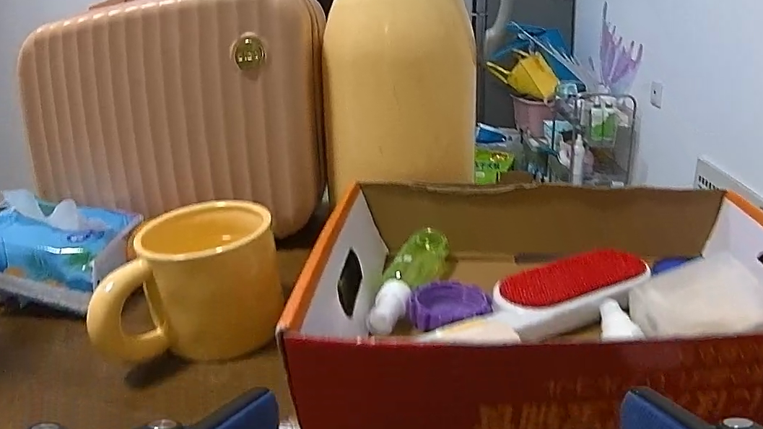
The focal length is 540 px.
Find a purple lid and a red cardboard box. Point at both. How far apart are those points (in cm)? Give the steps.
Purple lid: pixel (447, 302), depth: about 35.5 cm
Red cardboard box: pixel (526, 399), depth: about 24.0 cm
Gap across the image: about 5.2 cm
Depth gap = 35.5 - 24.0 = 11.5 cm
Straight-line distance = sqrt(gap across the image^2 + depth gap^2) = sqrt(5.2^2 + 11.5^2) = 12.6 cm
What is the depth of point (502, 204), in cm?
43.7
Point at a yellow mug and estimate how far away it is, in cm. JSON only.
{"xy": [201, 280], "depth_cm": 29.5}
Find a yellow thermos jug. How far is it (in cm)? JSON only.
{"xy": [400, 67], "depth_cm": 41.8}
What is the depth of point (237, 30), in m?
0.39
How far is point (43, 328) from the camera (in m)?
0.34
